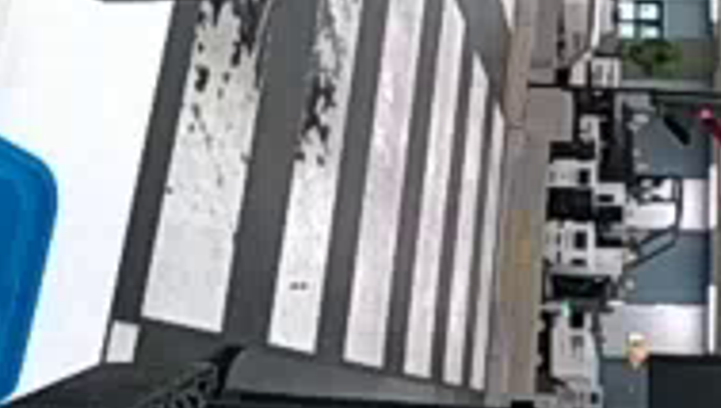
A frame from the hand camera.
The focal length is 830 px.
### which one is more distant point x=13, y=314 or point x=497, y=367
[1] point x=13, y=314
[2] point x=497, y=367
2

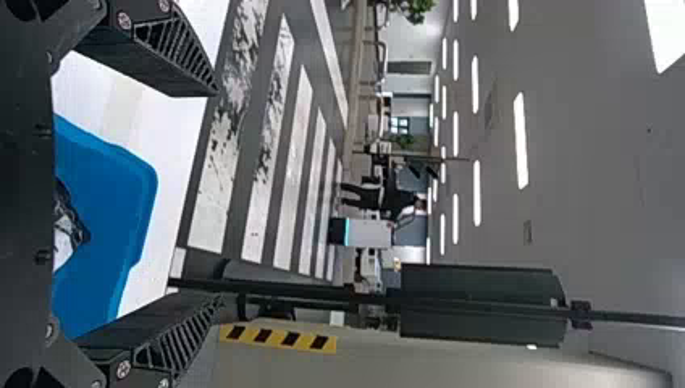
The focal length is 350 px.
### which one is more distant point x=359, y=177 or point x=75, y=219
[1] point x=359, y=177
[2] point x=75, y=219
1

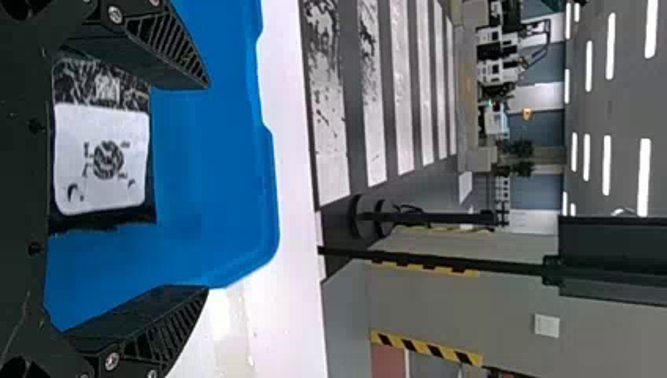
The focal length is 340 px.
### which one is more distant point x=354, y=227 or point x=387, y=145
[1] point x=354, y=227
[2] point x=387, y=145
2

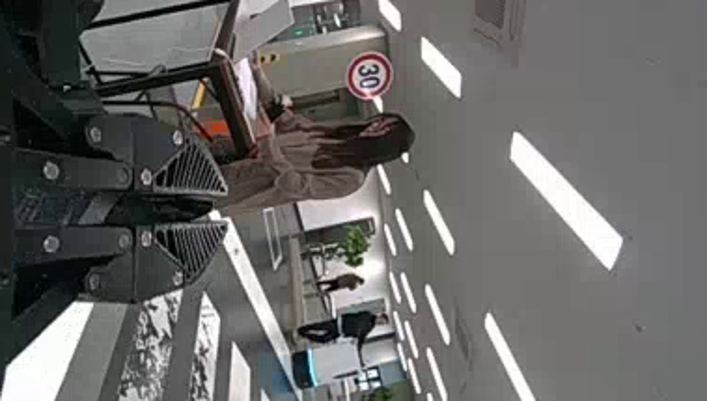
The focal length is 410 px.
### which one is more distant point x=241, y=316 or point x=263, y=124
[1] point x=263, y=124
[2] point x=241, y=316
2

